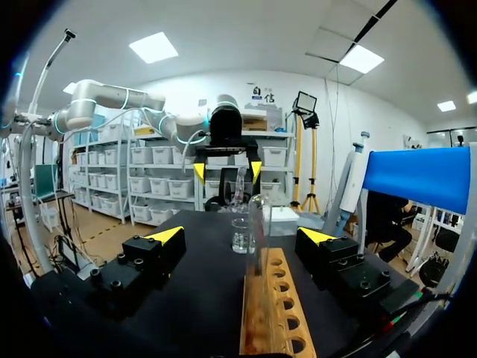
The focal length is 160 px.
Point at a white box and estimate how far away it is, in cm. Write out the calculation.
Location: (276, 154)
Edge pixels: (264, 156), (286, 157)
Apparent size = √((286 - 264)² + (157 - 156)²) = 22 px
Real size ≈ 26.3 cm
Distance from the camera = focal length · real size / apparent size = 160 · 26.3 / 22 = 191.3 cm
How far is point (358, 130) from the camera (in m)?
2.220
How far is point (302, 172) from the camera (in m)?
2.285
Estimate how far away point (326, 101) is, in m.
2.226
